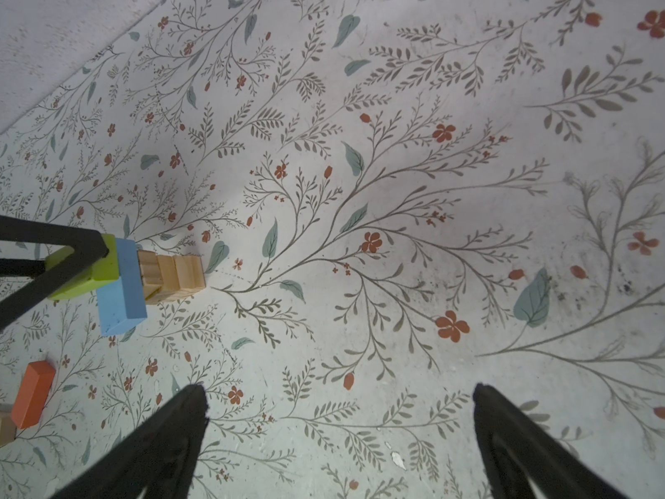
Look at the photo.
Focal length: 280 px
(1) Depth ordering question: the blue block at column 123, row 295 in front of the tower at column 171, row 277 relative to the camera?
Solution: yes
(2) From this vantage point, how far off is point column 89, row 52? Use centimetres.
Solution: 43.4
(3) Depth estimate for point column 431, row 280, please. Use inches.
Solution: 7.4
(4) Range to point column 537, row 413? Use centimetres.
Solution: 15.5
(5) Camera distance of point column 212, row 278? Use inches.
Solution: 10.4
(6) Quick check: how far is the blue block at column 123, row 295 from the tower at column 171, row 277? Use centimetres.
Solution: 3.9
